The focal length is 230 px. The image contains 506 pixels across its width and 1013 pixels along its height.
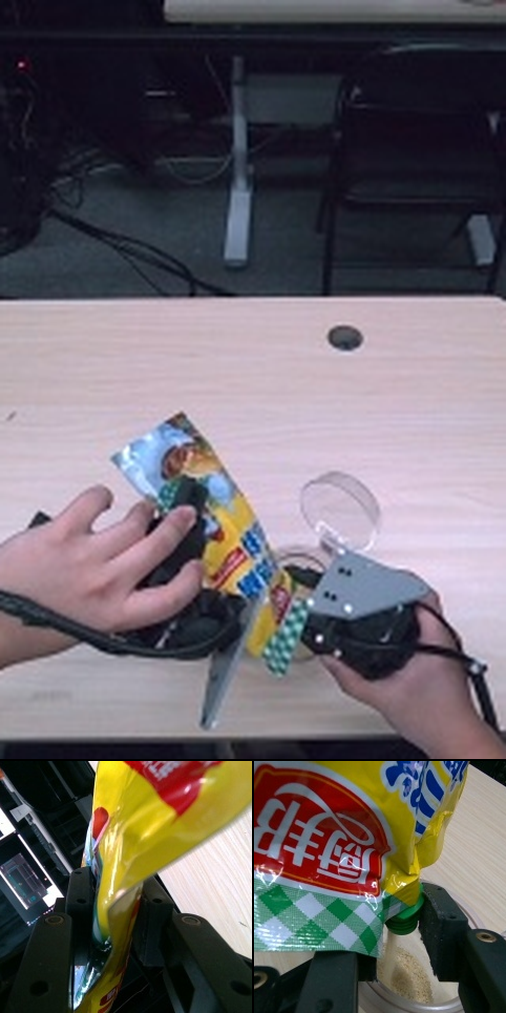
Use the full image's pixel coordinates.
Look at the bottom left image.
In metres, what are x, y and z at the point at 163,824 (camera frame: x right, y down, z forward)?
(0.010, -0.017, 0.064)

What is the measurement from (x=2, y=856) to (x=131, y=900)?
177.1 cm

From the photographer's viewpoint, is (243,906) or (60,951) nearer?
(60,951)

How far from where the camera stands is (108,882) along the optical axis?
0.241ft

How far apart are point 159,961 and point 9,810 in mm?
1845

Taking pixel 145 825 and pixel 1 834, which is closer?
pixel 145 825

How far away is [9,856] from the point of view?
5.222ft

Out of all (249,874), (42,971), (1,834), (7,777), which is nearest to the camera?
(42,971)

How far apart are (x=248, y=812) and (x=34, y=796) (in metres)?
1.142

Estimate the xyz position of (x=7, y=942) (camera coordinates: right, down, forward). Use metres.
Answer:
(-1.079, 0.507, 1.957)

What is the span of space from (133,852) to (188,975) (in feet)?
0.125

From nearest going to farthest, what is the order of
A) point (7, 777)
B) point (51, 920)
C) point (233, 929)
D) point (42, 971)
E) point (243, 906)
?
point (42, 971)
point (51, 920)
point (243, 906)
point (233, 929)
point (7, 777)

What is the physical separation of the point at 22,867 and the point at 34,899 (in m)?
0.253

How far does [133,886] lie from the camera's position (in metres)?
0.072

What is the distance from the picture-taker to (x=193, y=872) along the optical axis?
1.564 feet

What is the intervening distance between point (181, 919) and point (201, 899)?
45.9 cm

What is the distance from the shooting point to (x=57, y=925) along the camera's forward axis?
0.071 m

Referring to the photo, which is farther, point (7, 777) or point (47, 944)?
point (7, 777)

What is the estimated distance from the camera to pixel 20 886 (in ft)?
5.345

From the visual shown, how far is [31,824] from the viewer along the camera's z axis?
1.596 meters

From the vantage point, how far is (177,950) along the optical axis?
7.3cm

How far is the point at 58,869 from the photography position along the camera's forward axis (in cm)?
175.0

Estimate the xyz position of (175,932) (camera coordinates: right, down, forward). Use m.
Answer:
(0.016, 0.015, 0.076)
